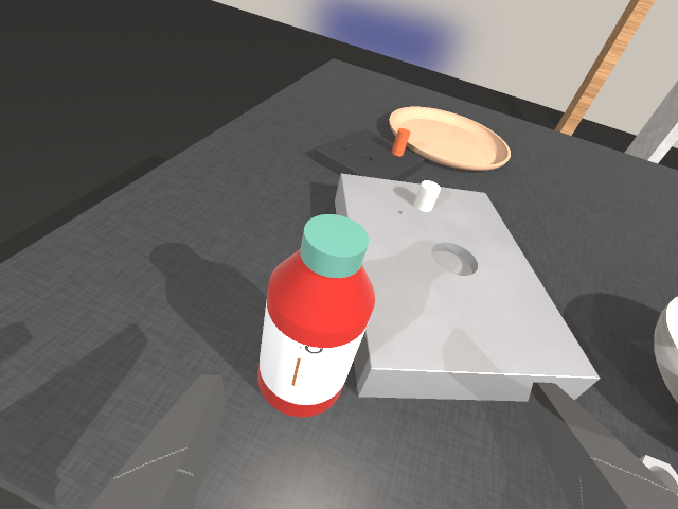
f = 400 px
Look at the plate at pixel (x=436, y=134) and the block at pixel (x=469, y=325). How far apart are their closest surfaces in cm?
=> 9.1 centimeters
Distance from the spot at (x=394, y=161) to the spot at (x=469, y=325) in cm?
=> 25.6 centimeters
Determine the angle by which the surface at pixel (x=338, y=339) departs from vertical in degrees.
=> 0°
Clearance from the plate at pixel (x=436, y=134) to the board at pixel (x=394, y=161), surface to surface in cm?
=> 1.4 centimeters
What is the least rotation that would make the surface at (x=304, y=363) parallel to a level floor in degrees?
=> 90°
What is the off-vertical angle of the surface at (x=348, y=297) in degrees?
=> 32°
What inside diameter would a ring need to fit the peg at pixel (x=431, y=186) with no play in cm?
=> 1.8 centimeters
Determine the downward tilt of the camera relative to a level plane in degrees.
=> 41°
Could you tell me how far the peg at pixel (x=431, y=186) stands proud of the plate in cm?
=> 2.2 centimeters
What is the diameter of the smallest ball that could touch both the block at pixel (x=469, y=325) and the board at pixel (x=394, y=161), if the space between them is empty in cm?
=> 1.6 centimeters
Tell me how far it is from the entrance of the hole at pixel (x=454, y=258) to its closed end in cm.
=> 1.0 centimeters
